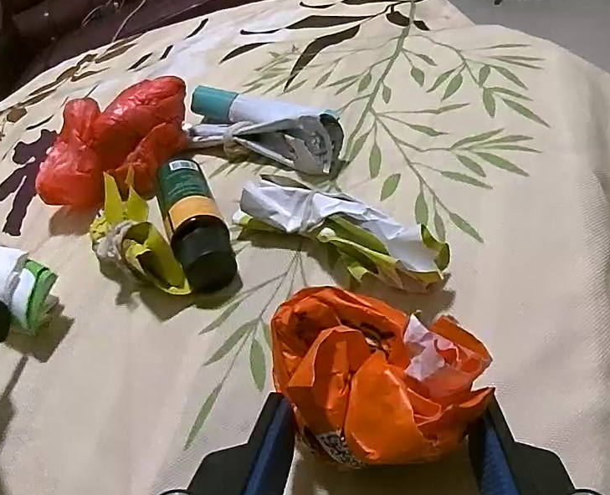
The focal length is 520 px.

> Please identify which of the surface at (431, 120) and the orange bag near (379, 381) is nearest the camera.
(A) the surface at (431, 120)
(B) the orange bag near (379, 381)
(B) the orange bag near (379, 381)
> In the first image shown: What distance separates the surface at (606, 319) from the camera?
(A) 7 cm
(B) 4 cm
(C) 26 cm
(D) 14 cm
(D) 14 cm
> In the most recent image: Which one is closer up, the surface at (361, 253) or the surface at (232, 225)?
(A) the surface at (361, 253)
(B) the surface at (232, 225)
(A) the surface at (361, 253)
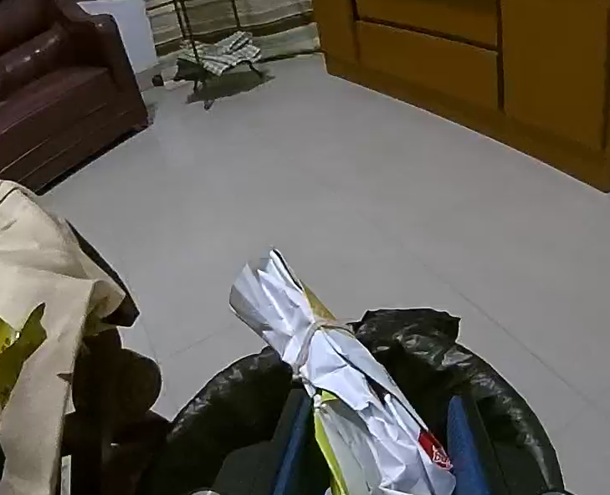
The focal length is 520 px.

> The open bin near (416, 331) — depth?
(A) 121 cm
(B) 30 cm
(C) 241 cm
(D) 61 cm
(B) 30 cm
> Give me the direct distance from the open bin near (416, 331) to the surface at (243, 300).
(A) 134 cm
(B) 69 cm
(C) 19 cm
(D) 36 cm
(C) 19 cm
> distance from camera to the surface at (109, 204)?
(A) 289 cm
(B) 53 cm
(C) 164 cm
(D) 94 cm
(C) 164 cm
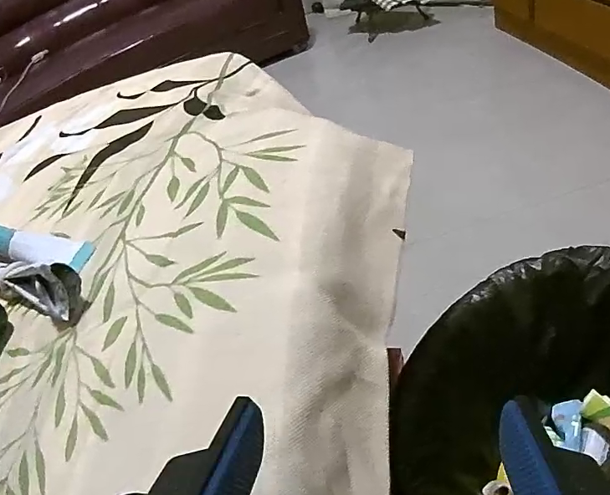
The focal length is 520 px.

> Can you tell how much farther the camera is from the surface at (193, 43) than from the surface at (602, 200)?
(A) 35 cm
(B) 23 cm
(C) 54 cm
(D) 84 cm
(D) 84 cm
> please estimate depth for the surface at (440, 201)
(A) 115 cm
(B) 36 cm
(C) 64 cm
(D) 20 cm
(A) 115 cm
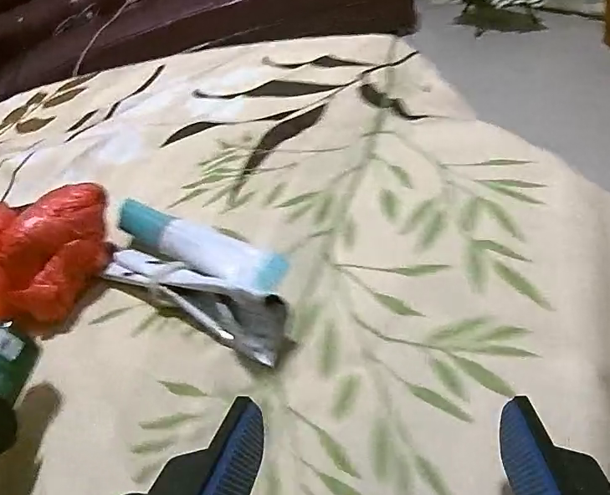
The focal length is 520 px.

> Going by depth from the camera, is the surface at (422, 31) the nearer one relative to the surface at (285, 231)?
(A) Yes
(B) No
(B) No
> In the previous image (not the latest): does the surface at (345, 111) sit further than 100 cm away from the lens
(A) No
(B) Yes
(B) Yes
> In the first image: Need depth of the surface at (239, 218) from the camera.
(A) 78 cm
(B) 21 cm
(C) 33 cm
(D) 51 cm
(B) 21 cm
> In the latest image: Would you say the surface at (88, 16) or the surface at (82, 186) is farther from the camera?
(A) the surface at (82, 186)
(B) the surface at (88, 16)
(B) the surface at (88, 16)
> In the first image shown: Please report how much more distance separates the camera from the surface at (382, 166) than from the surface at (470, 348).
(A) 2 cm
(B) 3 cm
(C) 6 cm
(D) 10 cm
(D) 10 cm
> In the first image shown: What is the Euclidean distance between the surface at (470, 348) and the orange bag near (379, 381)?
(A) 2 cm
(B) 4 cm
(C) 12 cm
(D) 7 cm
(A) 2 cm
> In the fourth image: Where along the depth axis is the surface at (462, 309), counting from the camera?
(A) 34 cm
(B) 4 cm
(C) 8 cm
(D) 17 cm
(D) 17 cm
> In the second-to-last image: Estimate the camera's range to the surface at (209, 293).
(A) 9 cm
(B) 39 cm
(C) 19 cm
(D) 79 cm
(C) 19 cm
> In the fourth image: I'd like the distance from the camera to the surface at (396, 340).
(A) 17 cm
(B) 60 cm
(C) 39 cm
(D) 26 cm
(A) 17 cm
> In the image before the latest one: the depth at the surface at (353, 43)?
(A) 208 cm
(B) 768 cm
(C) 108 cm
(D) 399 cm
(A) 208 cm
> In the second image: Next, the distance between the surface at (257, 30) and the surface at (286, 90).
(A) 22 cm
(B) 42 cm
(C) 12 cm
(B) 42 cm
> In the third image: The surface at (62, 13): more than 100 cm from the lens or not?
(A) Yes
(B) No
(A) Yes
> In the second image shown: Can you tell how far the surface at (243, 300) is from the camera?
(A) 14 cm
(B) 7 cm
(A) 14 cm
